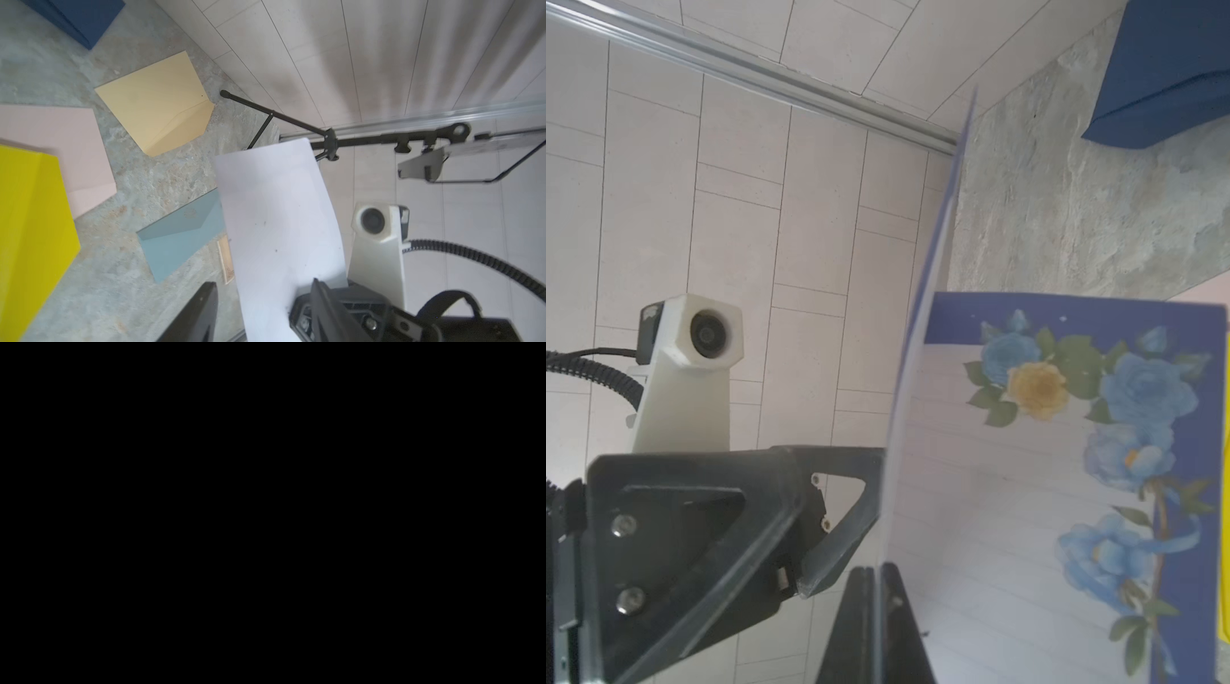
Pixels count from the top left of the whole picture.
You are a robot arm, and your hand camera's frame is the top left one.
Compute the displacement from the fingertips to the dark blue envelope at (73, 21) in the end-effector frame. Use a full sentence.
The arm brings its fingertips to the dark blue envelope at (73, 21) by translating the gripper 270 mm to the left, 155 mm up and 275 mm forward.
